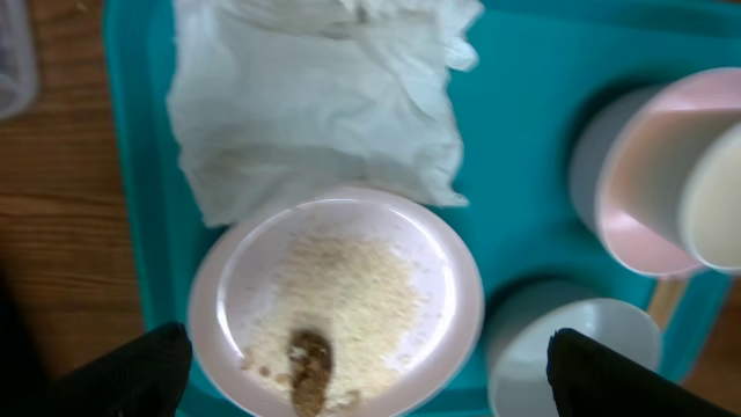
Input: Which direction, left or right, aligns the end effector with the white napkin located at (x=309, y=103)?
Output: The answer is left.
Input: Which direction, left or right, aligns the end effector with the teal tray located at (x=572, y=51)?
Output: The answer is right.
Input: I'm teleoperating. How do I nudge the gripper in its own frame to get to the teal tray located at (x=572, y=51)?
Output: Move 12.0 cm right, 5.9 cm up and 17.0 cm forward.
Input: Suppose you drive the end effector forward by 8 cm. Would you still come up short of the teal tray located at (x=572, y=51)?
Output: yes
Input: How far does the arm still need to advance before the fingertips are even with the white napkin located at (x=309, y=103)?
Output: Looks like 12.5 cm.
